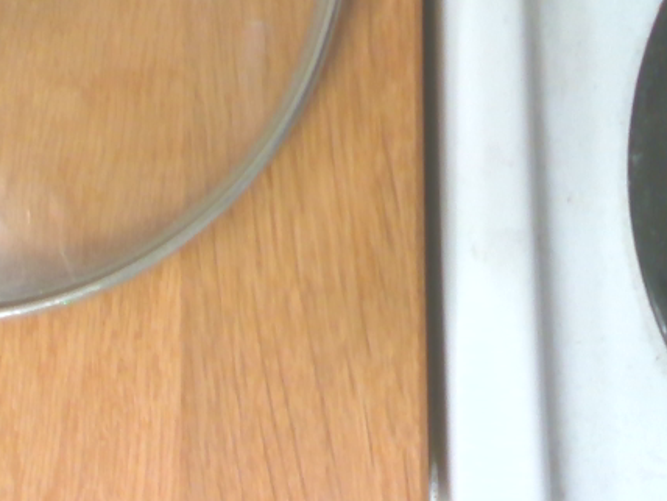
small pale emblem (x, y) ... no small pale emblem in this image
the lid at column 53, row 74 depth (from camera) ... 199mm
